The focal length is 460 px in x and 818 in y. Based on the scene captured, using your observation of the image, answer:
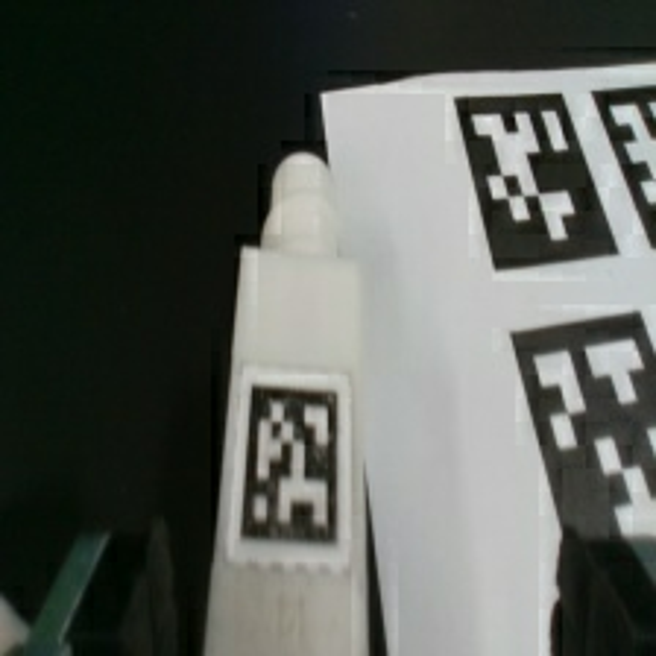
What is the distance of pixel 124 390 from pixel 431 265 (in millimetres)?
101

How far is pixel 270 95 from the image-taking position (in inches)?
7.26

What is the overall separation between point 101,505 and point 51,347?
36 mm

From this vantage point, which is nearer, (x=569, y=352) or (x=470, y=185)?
(x=569, y=352)

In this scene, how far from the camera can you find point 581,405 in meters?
0.145

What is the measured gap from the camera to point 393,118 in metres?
0.184

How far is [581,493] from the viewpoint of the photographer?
135 mm

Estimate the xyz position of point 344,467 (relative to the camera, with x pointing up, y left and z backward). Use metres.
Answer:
(-0.017, -0.002, -0.095)

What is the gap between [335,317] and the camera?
4.29 inches

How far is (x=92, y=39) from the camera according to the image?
0.618 feet

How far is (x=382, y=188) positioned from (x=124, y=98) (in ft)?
0.330

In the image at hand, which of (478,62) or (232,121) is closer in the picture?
(232,121)

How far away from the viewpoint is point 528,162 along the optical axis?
0.181m

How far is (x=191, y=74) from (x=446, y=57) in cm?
10.6

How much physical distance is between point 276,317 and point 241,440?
0.065 ft

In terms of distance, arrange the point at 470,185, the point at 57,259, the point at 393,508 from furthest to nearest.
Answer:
the point at 470,185 → the point at 57,259 → the point at 393,508

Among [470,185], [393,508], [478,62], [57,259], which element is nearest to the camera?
[393,508]

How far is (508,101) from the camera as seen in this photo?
0.631 feet

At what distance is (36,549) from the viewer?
0.120 meters

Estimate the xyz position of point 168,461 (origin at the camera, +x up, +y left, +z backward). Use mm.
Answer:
(-22, 46, -131)

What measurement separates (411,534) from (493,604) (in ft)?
0.076

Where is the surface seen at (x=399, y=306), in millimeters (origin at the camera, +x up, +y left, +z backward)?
(3, -22, -154)
